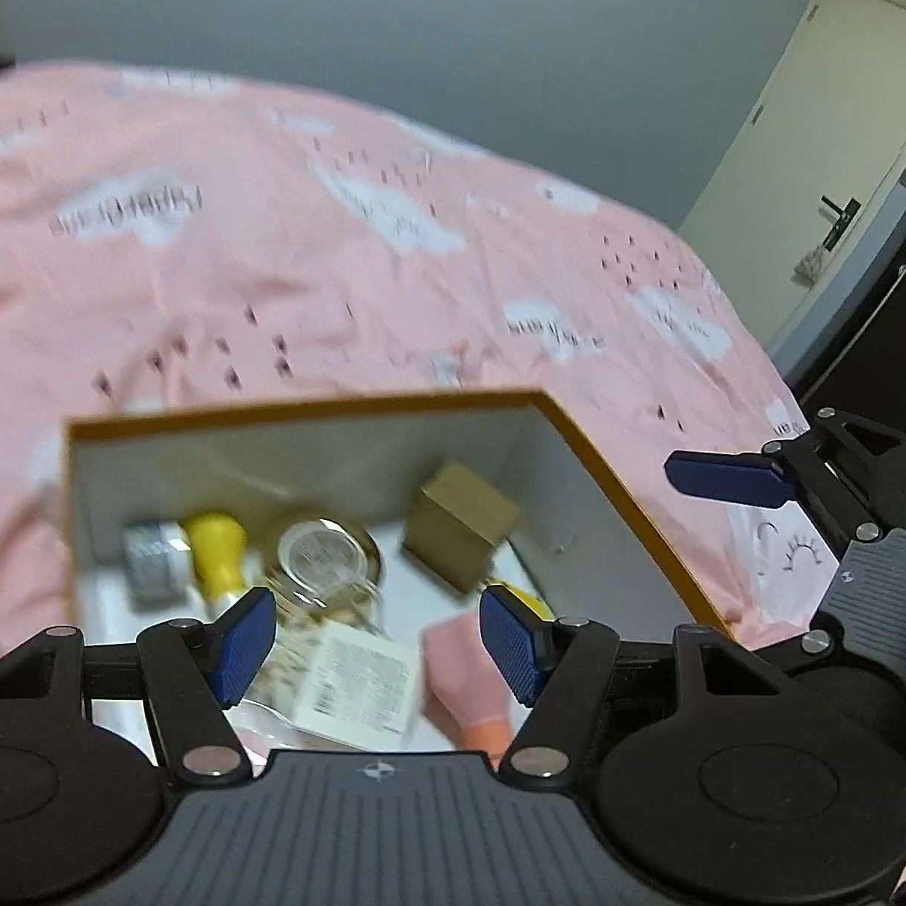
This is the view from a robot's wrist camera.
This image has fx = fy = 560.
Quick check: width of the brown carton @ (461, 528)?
Approximately 0.059 meters

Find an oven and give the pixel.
There isn't an oven in this view.

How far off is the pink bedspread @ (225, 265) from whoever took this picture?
Approximately 0.486 meters

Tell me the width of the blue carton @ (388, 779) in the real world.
I can't spot any blue carton.

